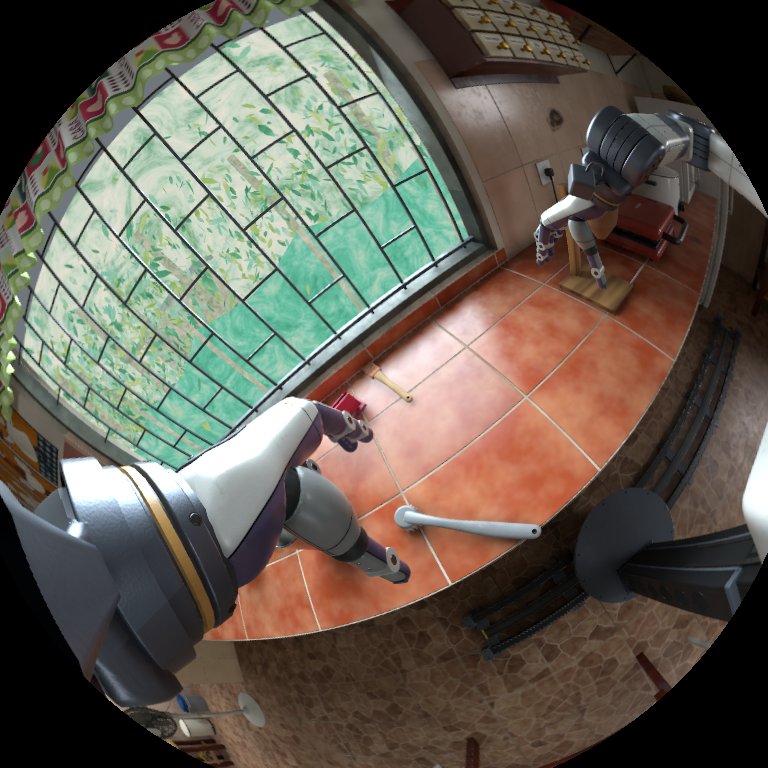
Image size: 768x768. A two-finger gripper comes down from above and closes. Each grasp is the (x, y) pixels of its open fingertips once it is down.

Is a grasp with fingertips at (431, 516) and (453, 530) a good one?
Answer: No

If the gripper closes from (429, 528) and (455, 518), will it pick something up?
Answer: No

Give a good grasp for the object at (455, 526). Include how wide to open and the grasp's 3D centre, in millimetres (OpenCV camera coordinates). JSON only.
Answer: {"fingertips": [[465, 539], [468, 515]], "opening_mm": 41, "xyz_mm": [133, 230, 346]}

